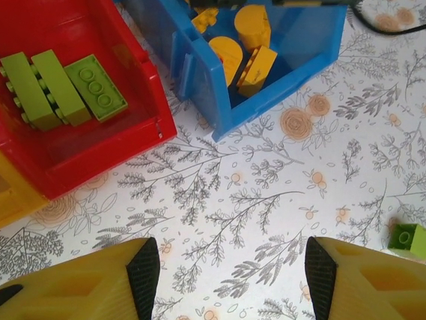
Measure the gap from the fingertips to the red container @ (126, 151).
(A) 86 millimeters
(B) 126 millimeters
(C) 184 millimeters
C
